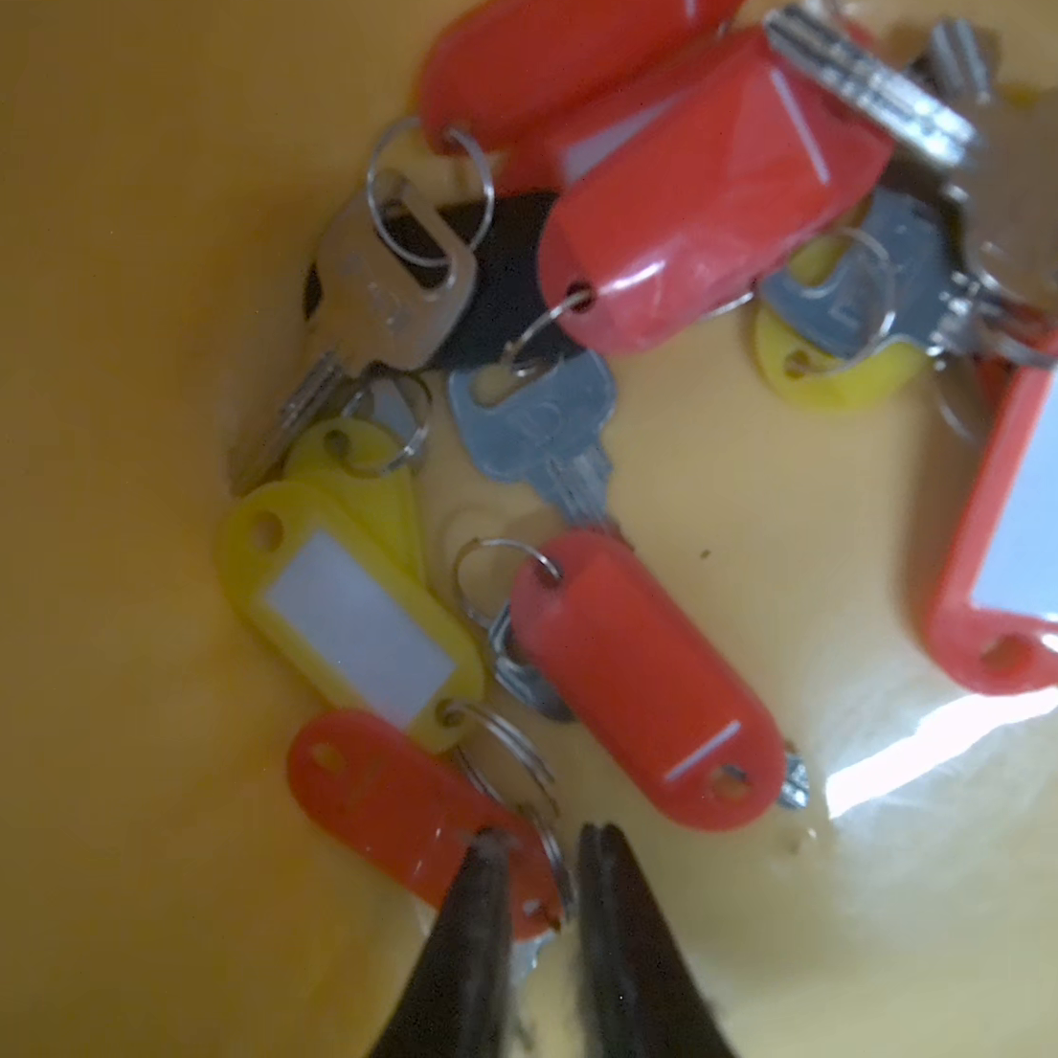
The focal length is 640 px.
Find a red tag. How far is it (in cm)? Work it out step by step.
Location: (373, 788)
Opposite edges: (298, 735), (561, 922)
Span in pixels = √((561 - 298)² + (922 - 735)²) = 323 px
Real span ≈ 5.0 cm
Depth = focal length × real span / span in pixels = 640 × 5.0 / 323 = 9.9 cm
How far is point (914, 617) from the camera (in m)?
0.09
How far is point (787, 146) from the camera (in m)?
0.08
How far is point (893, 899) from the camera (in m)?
0.10
